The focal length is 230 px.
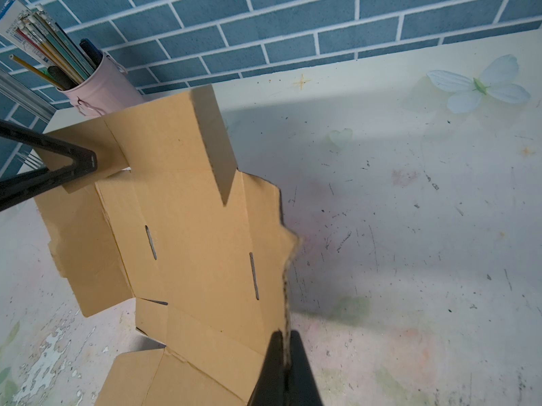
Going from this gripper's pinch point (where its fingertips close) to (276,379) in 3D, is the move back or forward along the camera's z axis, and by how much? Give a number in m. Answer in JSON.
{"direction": "back", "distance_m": 0.026}

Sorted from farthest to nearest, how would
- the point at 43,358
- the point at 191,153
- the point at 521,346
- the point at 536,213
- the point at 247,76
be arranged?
the point at 247,76 → the point at 43,358 → the point at 536,213 → the point at 521,346 → the point at 191,153

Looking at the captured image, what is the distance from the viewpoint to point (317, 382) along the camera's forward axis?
0.720 feet

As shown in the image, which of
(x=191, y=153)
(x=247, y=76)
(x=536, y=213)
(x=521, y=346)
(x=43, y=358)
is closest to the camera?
(x=191, y=153)

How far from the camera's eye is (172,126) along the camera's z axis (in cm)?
16.2

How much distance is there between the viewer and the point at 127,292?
0.929 ft

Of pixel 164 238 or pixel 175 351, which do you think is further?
pixel 175 351

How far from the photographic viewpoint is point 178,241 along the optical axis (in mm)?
213

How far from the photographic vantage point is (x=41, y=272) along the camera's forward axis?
0.406 m

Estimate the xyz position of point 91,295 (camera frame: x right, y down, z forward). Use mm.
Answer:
(-198, 96, 261)

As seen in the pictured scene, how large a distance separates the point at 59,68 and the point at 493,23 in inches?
25.04

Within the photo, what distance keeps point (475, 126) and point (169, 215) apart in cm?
36.9

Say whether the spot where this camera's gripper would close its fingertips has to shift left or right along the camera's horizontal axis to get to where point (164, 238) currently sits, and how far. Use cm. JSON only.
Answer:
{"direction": "left", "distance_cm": 10.4}

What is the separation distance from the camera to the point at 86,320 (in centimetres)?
33.6

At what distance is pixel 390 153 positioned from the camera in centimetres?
29.9

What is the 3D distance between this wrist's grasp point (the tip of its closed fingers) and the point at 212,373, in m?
0.188

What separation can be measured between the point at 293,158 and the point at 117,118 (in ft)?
0.714

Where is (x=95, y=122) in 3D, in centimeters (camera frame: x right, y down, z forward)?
(-14.4, -6.2, 20.1)

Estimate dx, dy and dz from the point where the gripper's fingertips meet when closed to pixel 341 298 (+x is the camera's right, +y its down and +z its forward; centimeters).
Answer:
(7.4, 4.5, 15.2)

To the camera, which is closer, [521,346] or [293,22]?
[521,346]

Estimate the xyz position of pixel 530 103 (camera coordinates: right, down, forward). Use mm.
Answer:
(321, -116, 271)

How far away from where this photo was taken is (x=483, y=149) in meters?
0.265

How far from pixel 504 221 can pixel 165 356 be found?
39.8cm

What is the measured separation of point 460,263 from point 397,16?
1.099 ft

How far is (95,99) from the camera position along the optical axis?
1.323 ft

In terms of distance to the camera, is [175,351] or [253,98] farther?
[253,98]

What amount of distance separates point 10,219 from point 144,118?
0.554m
